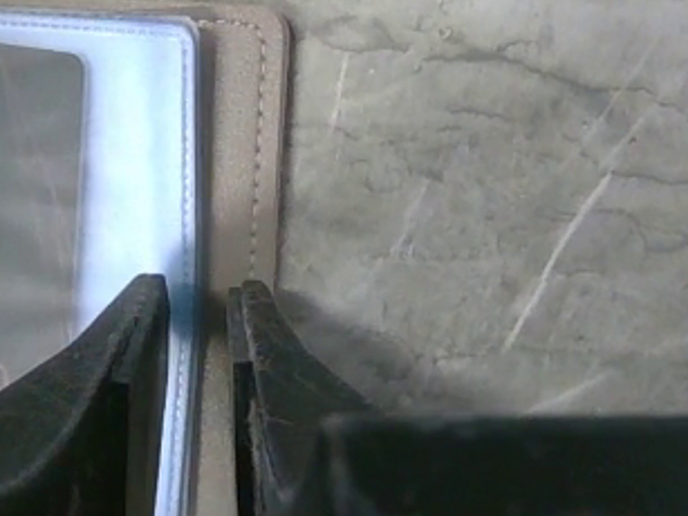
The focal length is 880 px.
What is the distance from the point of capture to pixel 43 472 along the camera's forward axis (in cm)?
6.8

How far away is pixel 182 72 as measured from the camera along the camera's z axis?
142 mm

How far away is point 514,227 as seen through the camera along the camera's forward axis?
141 millimetres

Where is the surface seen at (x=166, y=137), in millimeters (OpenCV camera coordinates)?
(-30, -20, 146)

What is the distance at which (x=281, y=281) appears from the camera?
0.153 m

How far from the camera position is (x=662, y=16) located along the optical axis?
12.8 cm

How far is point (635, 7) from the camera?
0.129 meters

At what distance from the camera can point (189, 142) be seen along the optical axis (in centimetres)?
14.5

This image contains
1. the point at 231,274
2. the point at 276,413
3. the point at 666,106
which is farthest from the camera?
the point at 231,274

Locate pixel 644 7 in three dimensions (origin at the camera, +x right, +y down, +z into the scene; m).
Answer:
(0.042, -0.036, 0.129)

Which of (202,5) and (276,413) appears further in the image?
(202,5)

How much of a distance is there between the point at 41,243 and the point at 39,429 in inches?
3.19

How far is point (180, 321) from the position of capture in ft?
0.507

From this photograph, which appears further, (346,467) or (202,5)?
(202,5)

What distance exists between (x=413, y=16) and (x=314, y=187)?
0.104 feet

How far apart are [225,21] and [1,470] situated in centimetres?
9.3

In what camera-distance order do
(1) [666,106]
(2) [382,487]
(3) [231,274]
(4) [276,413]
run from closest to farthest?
(2) [382,487] → (4) [276,413] → (1) [666,106] → (3) [231,274]

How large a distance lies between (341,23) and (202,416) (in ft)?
0.242

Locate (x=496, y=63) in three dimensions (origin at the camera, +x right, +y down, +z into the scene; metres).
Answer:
(0.023, -0.029, 0.135)

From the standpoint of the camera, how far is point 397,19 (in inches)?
5.40

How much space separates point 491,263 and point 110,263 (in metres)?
0.066

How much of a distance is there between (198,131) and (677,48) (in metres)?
0.074

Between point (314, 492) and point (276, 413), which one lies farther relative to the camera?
point (276, 413)
